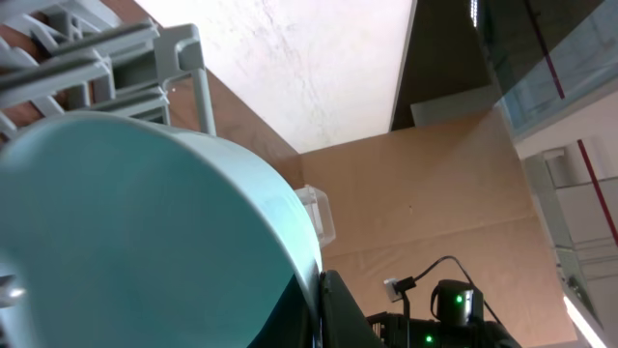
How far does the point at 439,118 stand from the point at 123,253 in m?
1.204

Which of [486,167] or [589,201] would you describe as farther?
[589,201]

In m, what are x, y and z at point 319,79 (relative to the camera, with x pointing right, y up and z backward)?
(0.016, 0.202, -0.668)

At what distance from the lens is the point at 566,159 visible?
107.09 inches

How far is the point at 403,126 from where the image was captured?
1198mm

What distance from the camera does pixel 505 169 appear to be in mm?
1082

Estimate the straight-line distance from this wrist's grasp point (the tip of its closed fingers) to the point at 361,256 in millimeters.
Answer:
1088

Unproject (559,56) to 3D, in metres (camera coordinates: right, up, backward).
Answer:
(1.560, 0.743, -1.950)

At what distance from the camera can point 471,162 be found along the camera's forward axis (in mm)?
1108

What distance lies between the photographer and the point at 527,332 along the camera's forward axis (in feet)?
3.206

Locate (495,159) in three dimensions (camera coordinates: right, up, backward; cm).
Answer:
(64.7, 5.2, -109.4)

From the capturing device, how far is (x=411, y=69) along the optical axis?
93.6cm

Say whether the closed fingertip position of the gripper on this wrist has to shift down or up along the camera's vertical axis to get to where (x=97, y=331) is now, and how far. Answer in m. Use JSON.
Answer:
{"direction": "down", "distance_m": 0.033}

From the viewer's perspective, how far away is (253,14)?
1.439ft

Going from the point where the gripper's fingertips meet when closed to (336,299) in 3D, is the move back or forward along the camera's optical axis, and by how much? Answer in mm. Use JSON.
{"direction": "back", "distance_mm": 22}

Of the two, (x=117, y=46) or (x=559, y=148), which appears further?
(x=559, y=148)

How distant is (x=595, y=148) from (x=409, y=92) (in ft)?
8.335

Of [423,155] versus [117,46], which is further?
[423,155]

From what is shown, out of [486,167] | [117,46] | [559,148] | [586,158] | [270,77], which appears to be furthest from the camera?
[559,148]

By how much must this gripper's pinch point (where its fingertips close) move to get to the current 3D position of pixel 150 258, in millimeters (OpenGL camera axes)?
(-72, -4, -45)

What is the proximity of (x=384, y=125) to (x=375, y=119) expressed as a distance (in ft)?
0.319

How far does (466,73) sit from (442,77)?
0.097 meters

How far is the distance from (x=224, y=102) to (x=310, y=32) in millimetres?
204

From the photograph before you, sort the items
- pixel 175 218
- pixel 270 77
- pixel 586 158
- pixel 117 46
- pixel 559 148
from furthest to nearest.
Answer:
pixel 559 148 → pixel 586 158 → pixel 270 77 → pixel 117 46 → pixel 175 218

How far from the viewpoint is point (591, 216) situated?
101.16 inches

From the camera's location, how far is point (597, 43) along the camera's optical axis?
172.4 centimetres

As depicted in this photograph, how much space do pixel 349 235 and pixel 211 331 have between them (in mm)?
1041
